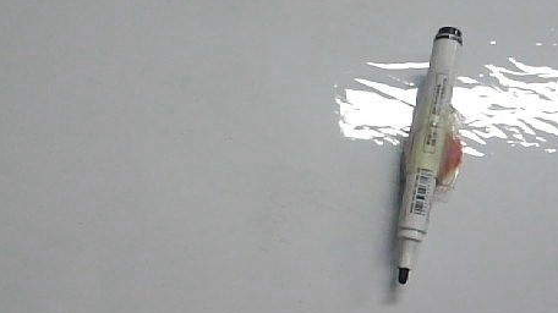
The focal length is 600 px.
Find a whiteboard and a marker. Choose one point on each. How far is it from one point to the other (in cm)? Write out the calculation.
Whiteboard: at (122, 136), depth: about 32.0 cm
Marker: at (426, 160), depth: about 29.9 cm
Gap in the image plane: about 15.8 cm
Depth gap = 32.0 - 29.9 = 2.1 cm
Distance = sqrt(gap in the image plane^2 + depth gap^2) = sqrt(15.8^2 + 2.1^2) = 15.9 cm
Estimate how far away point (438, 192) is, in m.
0.32
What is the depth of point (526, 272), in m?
0.31
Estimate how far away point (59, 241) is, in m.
0.30
